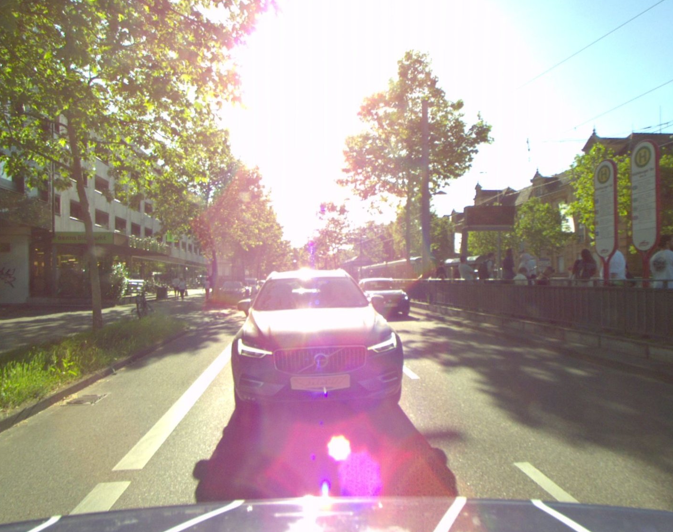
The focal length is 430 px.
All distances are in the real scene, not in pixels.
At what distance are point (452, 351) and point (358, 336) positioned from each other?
4999mm

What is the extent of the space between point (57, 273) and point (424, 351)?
23.1 m

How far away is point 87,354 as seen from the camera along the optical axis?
7.59 m

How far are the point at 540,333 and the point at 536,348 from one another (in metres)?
0.87

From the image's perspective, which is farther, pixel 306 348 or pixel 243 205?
pixel 243 205

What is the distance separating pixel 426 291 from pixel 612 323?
394 inches

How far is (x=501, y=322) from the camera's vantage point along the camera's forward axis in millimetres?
11065

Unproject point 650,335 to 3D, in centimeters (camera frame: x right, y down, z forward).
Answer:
(473, 106, 676)

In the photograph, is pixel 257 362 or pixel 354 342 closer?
pixel 257 362

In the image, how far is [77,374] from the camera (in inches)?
271

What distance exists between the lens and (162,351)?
10.1 meters

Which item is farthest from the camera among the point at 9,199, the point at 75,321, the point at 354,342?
the point at 9,199

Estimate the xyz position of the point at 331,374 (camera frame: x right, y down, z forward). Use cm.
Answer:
(-6, 114, 449)

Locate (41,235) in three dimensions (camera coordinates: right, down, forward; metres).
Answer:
(-16.41, -1.71, 23.21)

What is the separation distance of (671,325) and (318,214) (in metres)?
52.4

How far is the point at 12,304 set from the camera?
73.3 ft

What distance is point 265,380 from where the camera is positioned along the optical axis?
4140 mm

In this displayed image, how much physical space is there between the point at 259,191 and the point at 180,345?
1906 centimetres

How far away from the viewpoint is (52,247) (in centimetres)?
2335

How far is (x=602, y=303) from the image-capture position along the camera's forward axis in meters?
7.82

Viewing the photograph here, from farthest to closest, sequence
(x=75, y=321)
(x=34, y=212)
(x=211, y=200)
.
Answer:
1. (x=211, y=200)
2. (x=34, y=212)
3. (x=75, y=321)

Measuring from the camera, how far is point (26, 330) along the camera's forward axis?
12860 mm

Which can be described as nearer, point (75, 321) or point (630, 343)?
point (630, 343)
